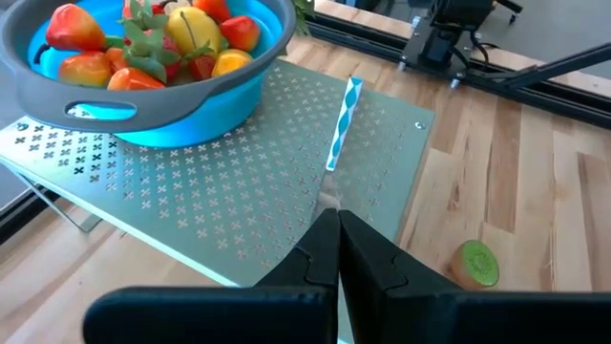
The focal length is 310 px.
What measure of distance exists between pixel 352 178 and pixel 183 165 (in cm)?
13.2

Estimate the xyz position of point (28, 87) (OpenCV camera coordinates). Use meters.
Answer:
(-0.149, -0.047, 0.163)

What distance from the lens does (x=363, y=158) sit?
0.256 metres

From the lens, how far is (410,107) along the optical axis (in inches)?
11.94

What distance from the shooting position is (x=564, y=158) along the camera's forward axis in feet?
1.599

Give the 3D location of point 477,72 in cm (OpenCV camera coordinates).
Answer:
(32.6, -19.6, 58.7)

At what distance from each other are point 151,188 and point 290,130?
120mm

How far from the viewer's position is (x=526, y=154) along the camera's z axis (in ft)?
1.598

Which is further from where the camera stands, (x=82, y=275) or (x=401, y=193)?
(x=82, y=275)

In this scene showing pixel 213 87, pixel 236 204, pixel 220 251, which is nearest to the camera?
pixel 213 87

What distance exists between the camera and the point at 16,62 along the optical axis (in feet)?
0.576

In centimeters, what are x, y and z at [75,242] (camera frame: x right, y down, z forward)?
(-26.7, 7.8, 35.3)

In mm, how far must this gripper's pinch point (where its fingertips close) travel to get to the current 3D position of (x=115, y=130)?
121

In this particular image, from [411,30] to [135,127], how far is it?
718 mm

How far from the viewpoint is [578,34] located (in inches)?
99.45

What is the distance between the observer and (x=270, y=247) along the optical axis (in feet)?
0.659

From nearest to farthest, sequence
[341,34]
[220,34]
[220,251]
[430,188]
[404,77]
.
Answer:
[220,251] → [220,34] → [430,188] → [404,77] → [341,34]

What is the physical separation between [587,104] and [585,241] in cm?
31.1

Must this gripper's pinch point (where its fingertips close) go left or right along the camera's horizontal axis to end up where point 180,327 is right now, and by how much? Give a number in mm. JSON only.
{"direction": "left", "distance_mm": 25}

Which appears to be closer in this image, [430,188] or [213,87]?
[213,87]

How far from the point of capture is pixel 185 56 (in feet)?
0.737

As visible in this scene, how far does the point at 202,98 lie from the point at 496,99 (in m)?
0.585

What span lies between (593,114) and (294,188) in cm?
60.3

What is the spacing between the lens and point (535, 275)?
36.1 centimetres

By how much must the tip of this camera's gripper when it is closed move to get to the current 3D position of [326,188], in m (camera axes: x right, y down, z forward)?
(0.004, -0.009, 0.123)

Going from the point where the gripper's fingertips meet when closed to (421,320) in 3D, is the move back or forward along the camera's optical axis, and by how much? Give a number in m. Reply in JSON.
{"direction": "back", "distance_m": 0.065}

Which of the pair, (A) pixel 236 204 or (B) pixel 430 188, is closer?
(A) pixel 236 204
